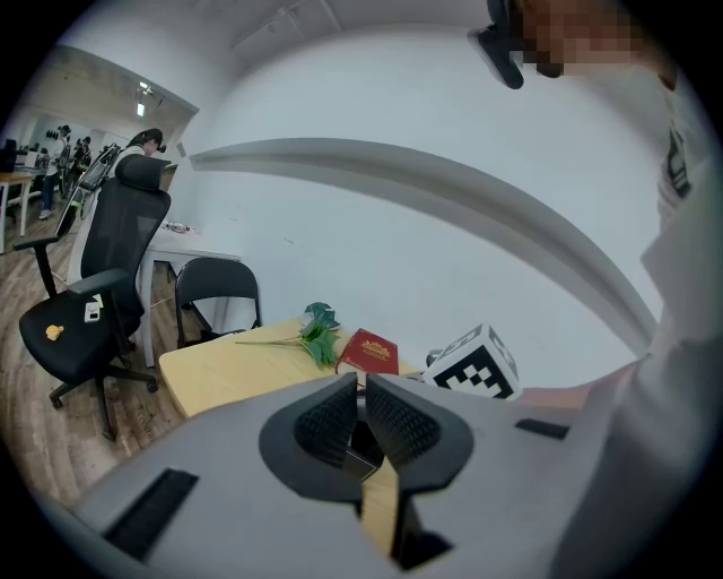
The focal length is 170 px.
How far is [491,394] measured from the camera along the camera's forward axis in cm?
10.9

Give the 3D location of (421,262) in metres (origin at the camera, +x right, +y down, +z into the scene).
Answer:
(0.243, -0.106, 0.656)

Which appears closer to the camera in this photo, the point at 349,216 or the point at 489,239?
the point at 489,239

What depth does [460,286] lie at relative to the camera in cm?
61.3

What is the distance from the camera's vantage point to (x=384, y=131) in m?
0.52

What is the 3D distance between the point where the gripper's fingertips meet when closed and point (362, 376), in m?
0.37

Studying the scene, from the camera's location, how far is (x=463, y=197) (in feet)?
1.94

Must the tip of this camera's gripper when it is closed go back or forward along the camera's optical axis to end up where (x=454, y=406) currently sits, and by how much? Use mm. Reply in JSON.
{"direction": "back", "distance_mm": 54}

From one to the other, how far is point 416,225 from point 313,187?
575mm

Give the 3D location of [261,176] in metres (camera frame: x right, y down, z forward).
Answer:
(-0.681, -0.769, 0.942)

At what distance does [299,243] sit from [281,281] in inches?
8.93

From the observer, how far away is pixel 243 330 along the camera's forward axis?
3.328 feet

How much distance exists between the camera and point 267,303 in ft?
3.02

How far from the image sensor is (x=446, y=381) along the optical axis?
0.13 meters

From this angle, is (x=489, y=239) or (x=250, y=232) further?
(x=250, y=232)

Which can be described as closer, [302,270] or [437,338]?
[437,338]

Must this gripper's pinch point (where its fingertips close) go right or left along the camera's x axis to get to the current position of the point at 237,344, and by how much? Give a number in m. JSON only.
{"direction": "left", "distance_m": 0.333}

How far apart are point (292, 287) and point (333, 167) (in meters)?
0.67

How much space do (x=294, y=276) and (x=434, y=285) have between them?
0.67m

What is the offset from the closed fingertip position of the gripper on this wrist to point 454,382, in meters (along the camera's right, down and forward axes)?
(0.071, 0.026, 0.014)

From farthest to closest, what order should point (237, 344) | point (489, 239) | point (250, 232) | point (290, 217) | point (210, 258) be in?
point (250, 232), point (290, 217), point (210, 258), point (489, 239), point (237, 344)

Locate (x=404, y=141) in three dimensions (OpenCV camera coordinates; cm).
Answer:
(16.0, -54.2, 50.0)

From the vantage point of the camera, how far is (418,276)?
662mm

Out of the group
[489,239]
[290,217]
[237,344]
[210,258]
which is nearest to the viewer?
[237,344]

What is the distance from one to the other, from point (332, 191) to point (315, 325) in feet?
2.13

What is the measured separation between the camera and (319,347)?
46.1cm

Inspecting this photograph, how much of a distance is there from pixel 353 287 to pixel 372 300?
0.10 metres
